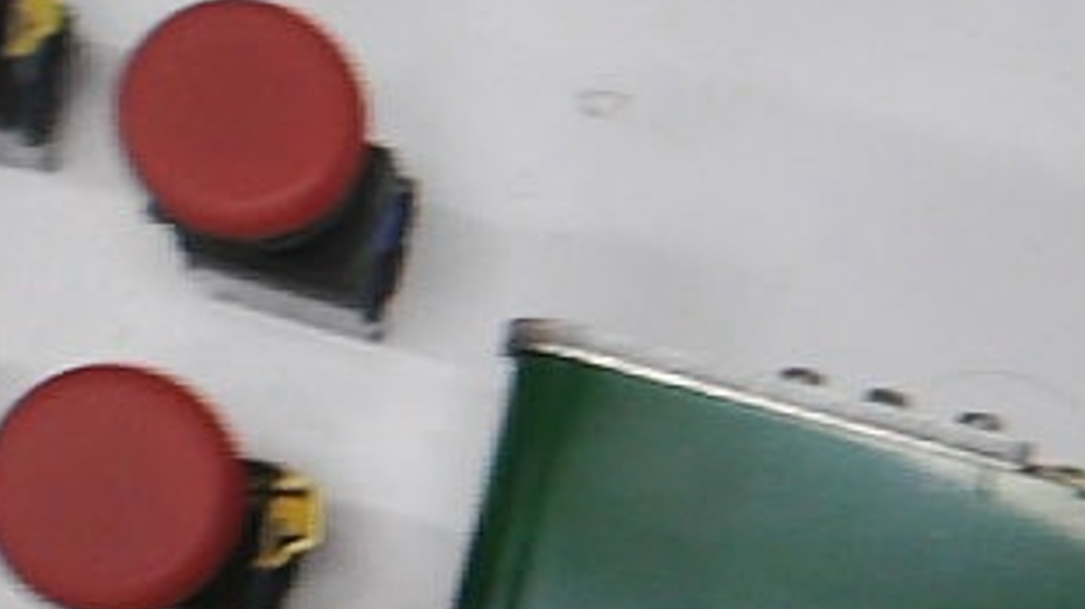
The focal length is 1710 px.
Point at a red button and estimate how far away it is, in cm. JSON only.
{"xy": [239, 96], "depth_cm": 25.9}
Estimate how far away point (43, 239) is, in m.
0.330
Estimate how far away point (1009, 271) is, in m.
0.337
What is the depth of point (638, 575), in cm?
25.4
